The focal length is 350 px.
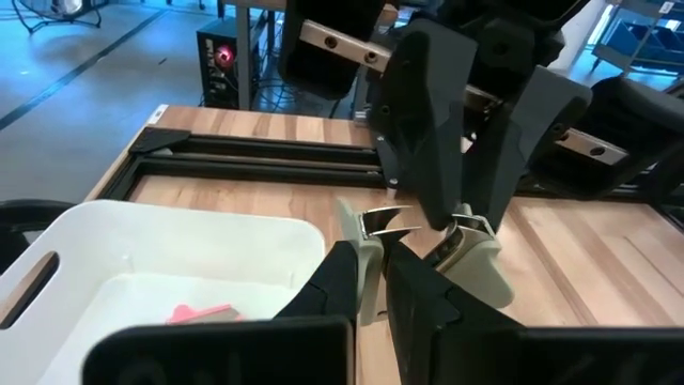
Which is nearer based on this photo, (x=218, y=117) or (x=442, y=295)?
(x=442, y=295)

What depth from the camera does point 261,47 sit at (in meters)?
2.312

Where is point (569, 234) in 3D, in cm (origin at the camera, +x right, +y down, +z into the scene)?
(29.1, 5.0, 44.4)

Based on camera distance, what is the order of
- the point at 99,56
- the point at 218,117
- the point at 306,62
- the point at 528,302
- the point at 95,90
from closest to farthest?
the point at 306,62 → the point at 528,302 → the point at 218,117 → the point at 95,90 → the point at 99,56

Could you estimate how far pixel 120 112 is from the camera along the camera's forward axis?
1.953 m

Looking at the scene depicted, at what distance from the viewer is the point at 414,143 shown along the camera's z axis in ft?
0.462

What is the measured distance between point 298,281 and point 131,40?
3.331m

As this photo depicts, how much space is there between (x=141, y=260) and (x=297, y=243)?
13.7cm

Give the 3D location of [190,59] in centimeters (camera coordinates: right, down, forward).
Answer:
(-119.3, -106.4, 267.5)

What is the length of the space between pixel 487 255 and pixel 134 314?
28.6 centimetres

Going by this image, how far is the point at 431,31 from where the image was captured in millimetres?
136

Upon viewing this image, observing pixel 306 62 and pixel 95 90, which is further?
pixel 95 90

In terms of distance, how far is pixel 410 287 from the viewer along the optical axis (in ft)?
0.244

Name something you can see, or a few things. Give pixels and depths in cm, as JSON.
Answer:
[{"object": "stapler remover", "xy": [476, 255], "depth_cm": 9.9}]

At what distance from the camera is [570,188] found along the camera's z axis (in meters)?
0.191

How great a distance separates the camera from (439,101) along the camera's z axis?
13.1cm

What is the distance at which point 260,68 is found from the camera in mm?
2340
